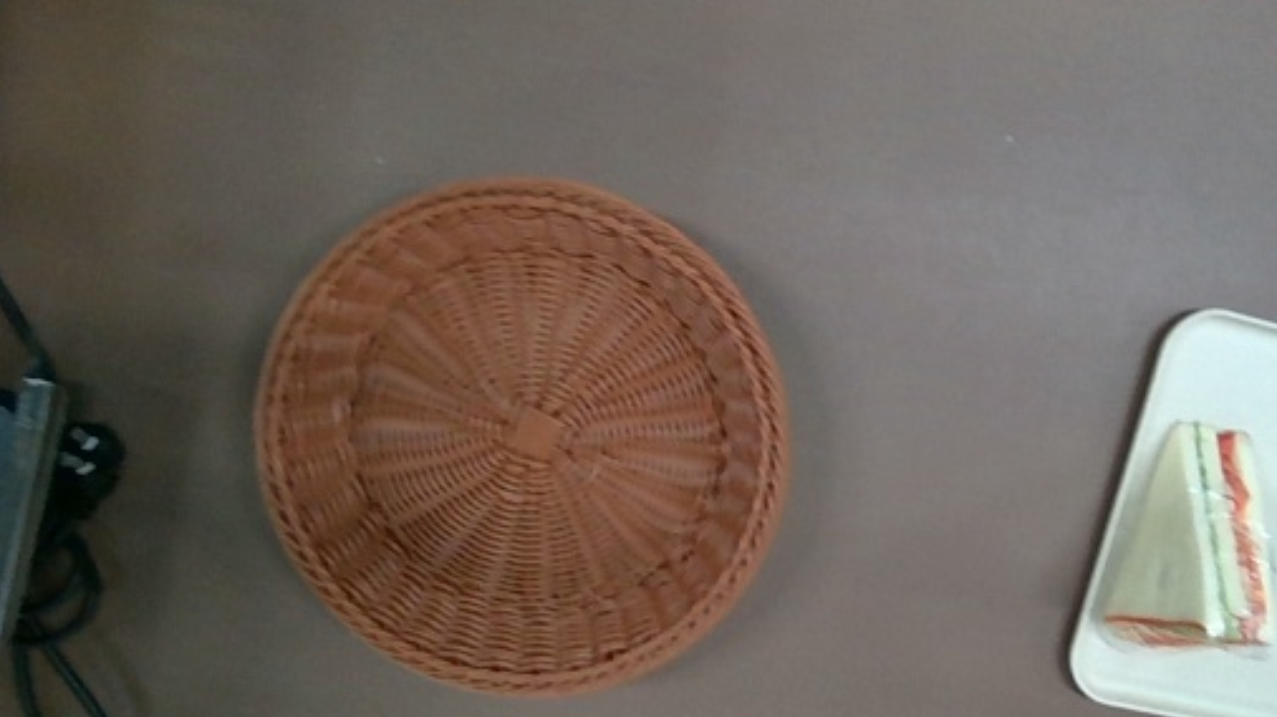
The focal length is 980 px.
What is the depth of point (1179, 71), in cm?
58.9
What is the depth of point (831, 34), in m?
0.571
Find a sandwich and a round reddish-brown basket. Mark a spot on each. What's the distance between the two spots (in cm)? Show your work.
Sandwich: pixel (1200, 539), depth: about 56.2 cm
Round reddish-brown basket: pixel (521, 468), depth: about 58.4 cm
Gap across the image: about 39.9 cm
Depth gap = 58.4 - 56.2 = 2.2 cm
Total distance = sqrt(gap across the image^2 + depth gap^2) = sqrt(39.9^2 + 2.2^2) = 40.0 cm
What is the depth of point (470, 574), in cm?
59.4
